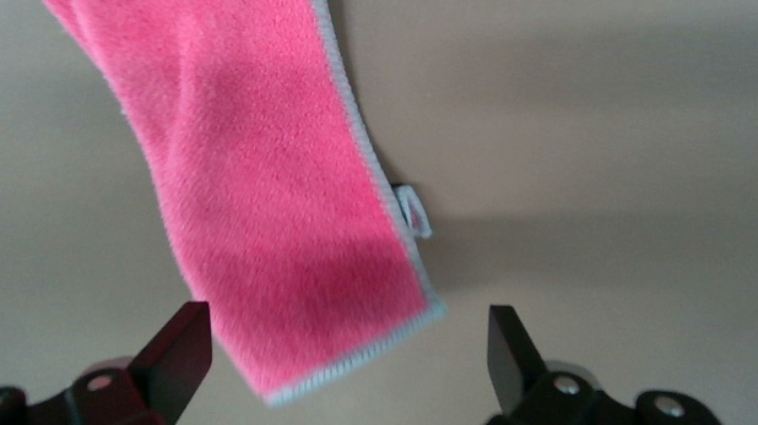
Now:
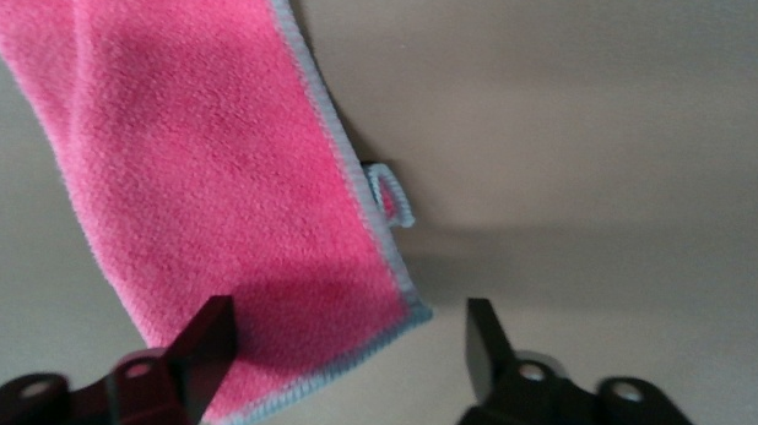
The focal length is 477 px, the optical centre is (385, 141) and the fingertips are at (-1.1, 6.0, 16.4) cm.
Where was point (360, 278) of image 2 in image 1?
[392, 276]
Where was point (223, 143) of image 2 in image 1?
[285, 168]
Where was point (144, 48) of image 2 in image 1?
[230, 91]
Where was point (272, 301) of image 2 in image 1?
[320, 294]
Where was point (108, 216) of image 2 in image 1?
[193, 222]
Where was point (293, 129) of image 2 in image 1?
[339, 158]
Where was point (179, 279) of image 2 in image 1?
[242, 275]
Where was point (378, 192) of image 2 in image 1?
[407, 210]
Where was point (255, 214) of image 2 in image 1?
[307, 225]
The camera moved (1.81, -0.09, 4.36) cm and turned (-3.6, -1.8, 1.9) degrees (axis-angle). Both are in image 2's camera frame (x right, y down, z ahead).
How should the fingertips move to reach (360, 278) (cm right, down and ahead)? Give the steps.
In image 1: (392, 276)
Lens distortion: small
Corrected for the turn = (392, 276) rotated by (3.6, 1.8, -1.9) degrees = (411, 244)
Shift in x = 411 − 360 = 51 px
Pixels from centre = 411 − 385 = 26 px
Depth = (focal length × move right − pixels from centre × move ahead) / shift = (477 × 1.81 − 26 × 4.36) / 51 = (863.37 − 113.36) / 51 = 750.01 / 51 = 14.7 cm
Right of the camera = (x − centre x) × depth / focal length = (360 − 385) × 14.7 / 477 = -0.8 cm
Down from the camera = (y − centre y) × depth / focal length = (278 − 141) × 14.7 / 477 = 4.2 cm
From the fingertips = (right, down, depth) − fingertips = (-0.8, 4.2, 14.7) − (-1.1, 6.0, 16.4) = (0.3, -1.8, -1.7) cm
Would the fingertips close on that exact spot? no
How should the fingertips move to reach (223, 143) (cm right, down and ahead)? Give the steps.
In image 1: (285, 168)
Lens distortion: small
Corrected for the turn = (285, 168) rotated by (3.6, 1.8, -1.9) degrees = (301, 141)
Shift in x = 301 − 223 = 78 px
Pixels from centre = 301 − 385 = -84 px
Depth = (focal length × move right − pixels from centre × move ahead) / shift = (477 × 1.81 − (-84) × 4.36) / 78 = (863.37 − (-366.24)) / 78 = 1229.61 / 78 = 15.8 cm
Right of the camera = (x − centre x) × depth / focal length = (223 − 385) × 15.8 / 477 = -5.4 cm
Down from the camera = (y − centre y) × depth / focal length = (143 − 141) × 15.8 / 477 = 0.1 cm
From the fingertips = (right, down, depth) − fingertips = (-5.4, 0.1, 15.8) − (-1.1, 6.0, 16.4) = (-4.3, -5.9, -0.6) cm
Would the fingertips close on that exact spot? no
